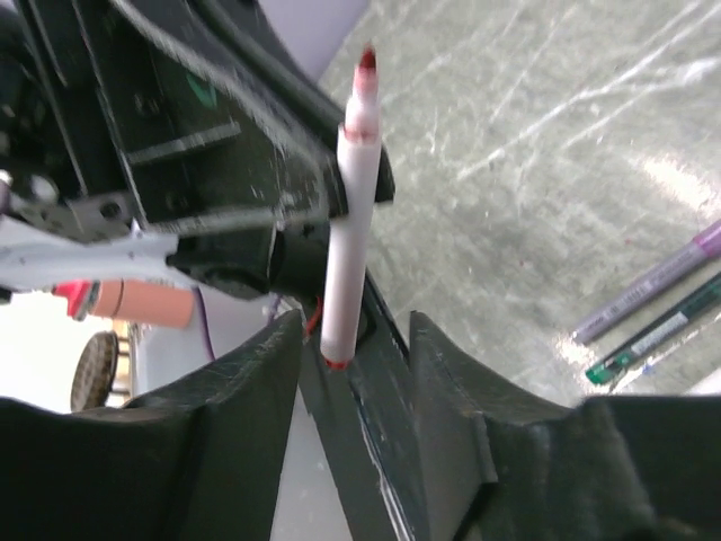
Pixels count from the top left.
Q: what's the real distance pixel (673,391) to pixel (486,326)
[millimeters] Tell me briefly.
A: About 117 millimetres apart.
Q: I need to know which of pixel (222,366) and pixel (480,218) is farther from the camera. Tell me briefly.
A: pixel (480,218)
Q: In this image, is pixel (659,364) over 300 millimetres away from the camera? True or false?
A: False.
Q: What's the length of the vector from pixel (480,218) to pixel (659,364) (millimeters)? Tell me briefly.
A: It's about 156 millimetres.
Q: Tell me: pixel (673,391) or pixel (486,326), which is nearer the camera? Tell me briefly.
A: That would be pixel (673,391).
